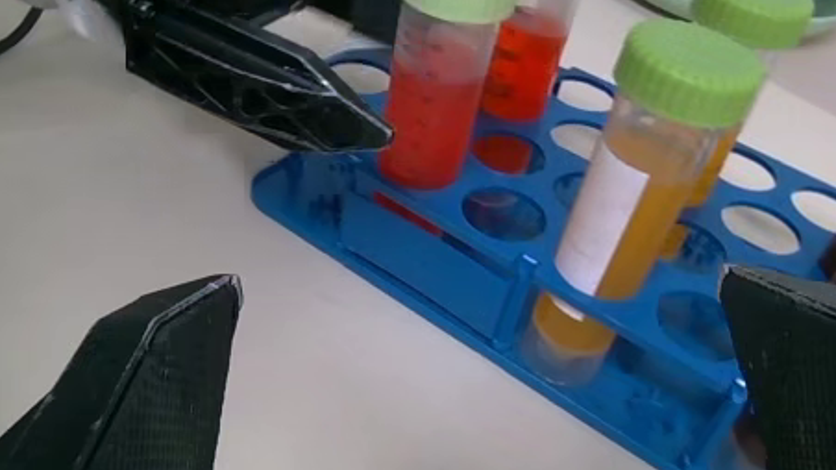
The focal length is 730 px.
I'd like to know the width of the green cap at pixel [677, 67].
about 3.4 centimeters
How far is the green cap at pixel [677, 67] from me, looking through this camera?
about 17.1 centimeters
